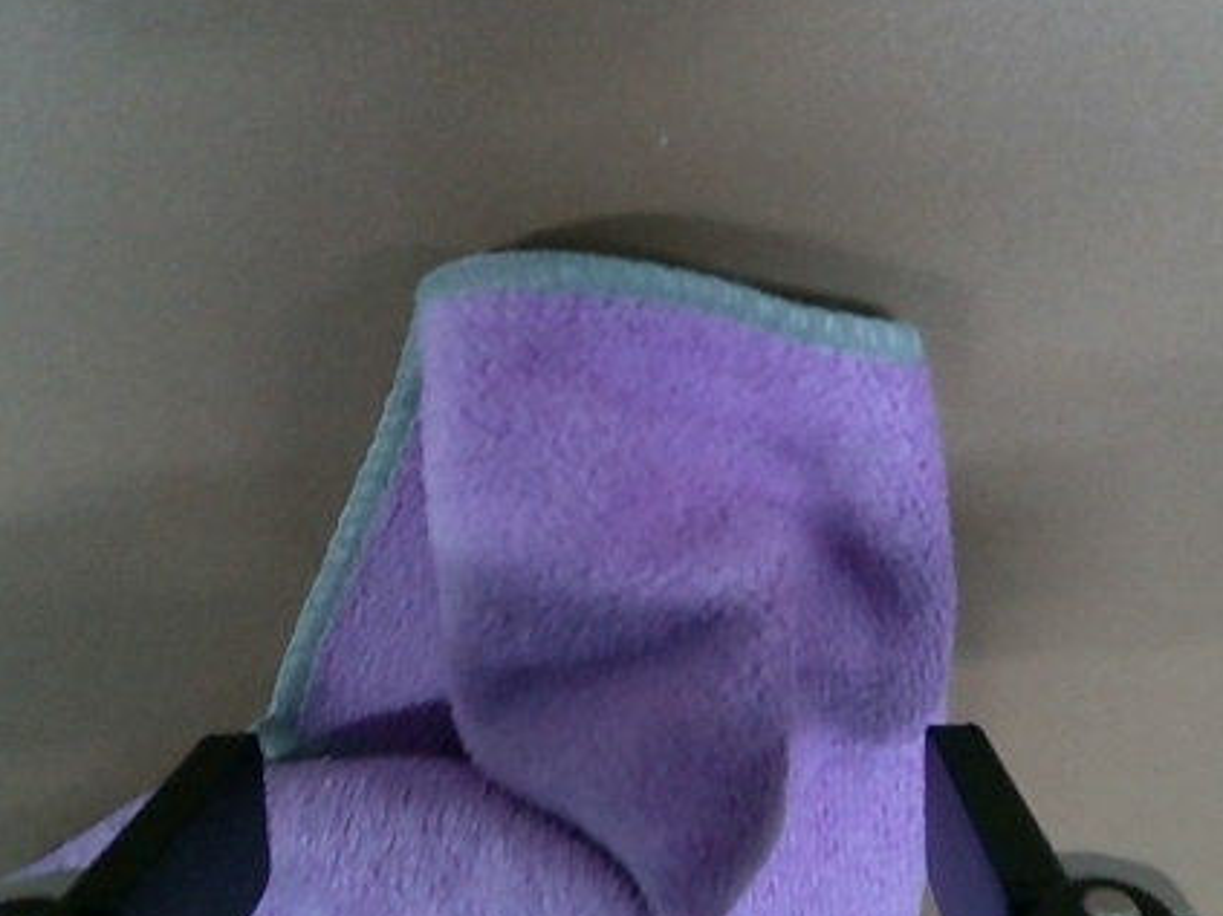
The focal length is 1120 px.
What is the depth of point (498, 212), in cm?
16.0
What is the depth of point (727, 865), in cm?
15.1
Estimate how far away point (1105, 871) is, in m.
0.202
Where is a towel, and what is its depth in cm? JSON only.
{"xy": [614, 677], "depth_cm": 15.6}
